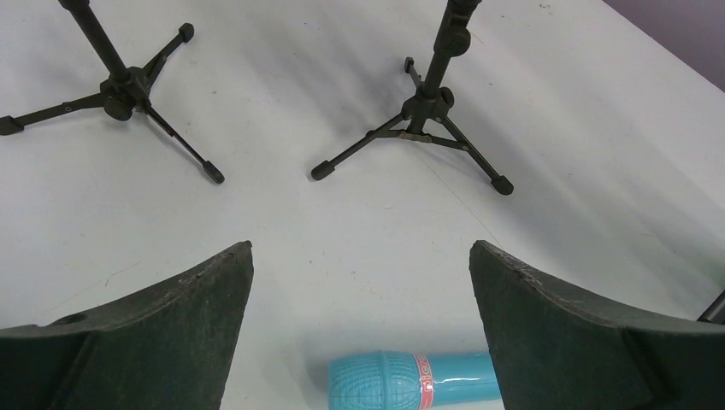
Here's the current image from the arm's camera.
Operator: Is the spot at pixel x=226, y=335 more in the foreground than the spot at pixel x=291, y=324? Format: JSON
Robot: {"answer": true}
Operator: The spot at pixel x=476, y=153 closer than 80 cm to the lens? Format: JSON
Robot: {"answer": true}
Operator: Does the spot at pixel x=127, y=95 sit beyond the 70 cm mark from the camera? Format: JSON
Robot: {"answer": false}
